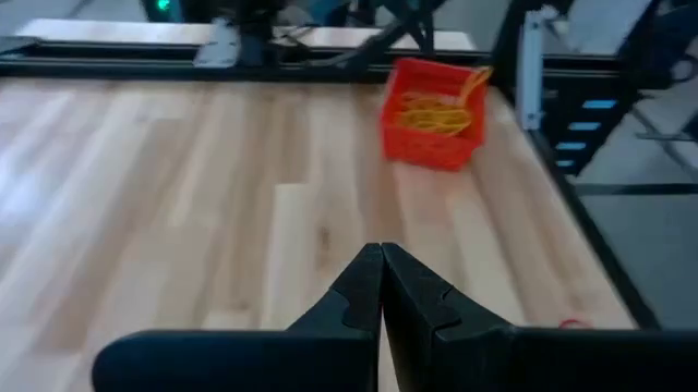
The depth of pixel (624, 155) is 70 in.
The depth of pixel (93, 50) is 20 in.
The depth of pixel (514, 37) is 19 in.
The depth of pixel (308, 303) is 12 in.
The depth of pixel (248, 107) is 19 in.
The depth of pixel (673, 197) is 63 in.
